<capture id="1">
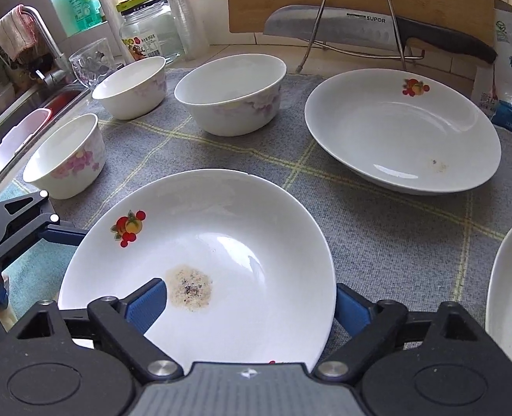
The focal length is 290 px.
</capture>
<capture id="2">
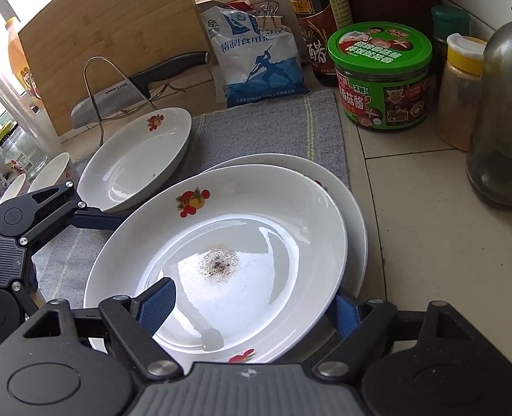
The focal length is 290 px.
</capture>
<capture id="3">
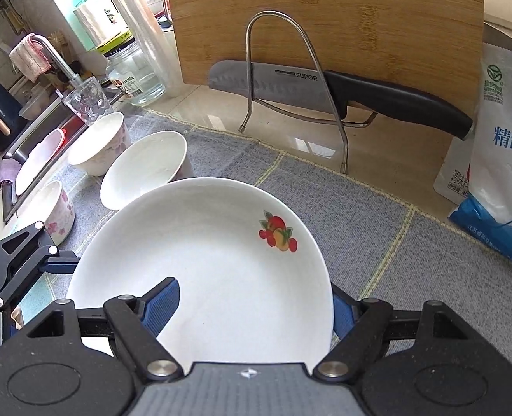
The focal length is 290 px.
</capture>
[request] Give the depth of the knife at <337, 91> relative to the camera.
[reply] 243 mm.
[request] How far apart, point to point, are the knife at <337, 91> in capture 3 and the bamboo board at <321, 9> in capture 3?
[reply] 81 mm.
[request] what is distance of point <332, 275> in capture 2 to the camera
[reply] 132 mm.
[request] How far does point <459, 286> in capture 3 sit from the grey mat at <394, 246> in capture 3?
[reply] 64 mm.
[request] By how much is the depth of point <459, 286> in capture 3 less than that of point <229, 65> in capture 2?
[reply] 179 mm.
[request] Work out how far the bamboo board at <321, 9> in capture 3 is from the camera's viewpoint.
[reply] 214 mm.
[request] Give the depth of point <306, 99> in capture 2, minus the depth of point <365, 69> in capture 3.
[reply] 105 mm.
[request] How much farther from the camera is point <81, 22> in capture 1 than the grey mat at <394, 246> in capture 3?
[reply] 408 mm.
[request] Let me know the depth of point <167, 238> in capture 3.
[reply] 186 mm.
